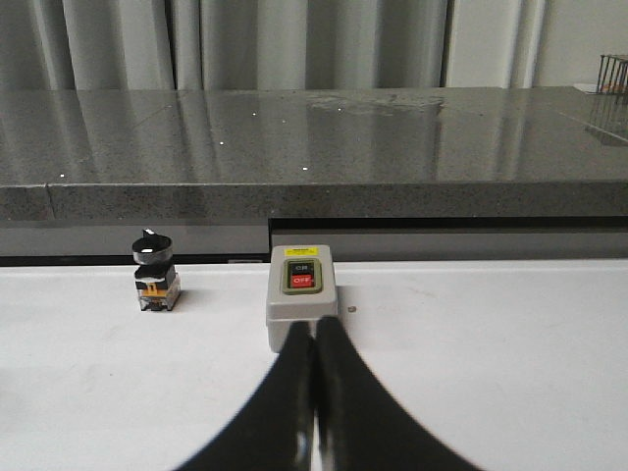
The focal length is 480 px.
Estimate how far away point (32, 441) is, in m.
0.32
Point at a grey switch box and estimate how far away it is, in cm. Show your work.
Location: (301, 282)
Endpoints: (267, 298), (337, 298)
Span in pixels = 337 - 267 = 70 px
True span ≈ 5.6 cm
Distance = focal length * true span / span in pixels = 480 * 5.6 / 70 = 38.4 cm
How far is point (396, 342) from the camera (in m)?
0.41
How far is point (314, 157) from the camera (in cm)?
58.4
